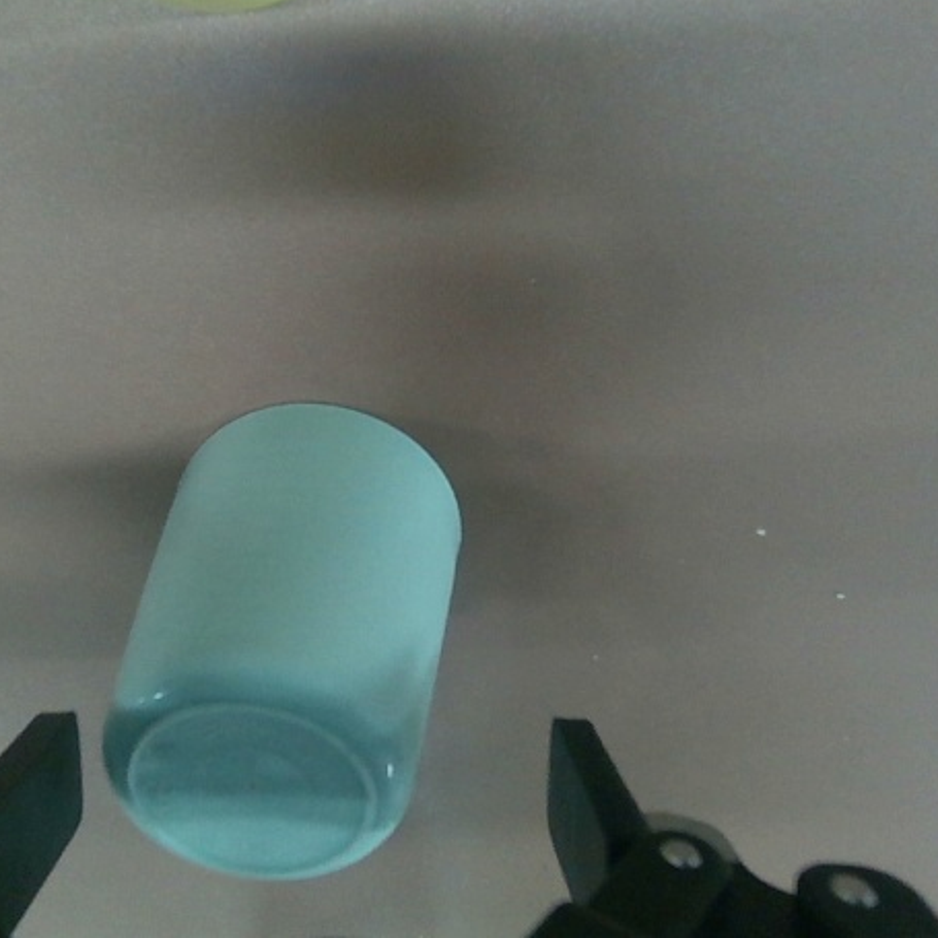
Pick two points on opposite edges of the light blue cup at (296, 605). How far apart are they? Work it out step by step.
Actual size: about 10.3 cm
Edge pixels: (230, 870), (346, 408)
Size in pixels = sqrt((346 - 230)^2 + (870 - 408)^2) = 476 px
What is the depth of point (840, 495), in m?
0.199
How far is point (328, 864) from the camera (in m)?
0.144
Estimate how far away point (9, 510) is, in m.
0.215
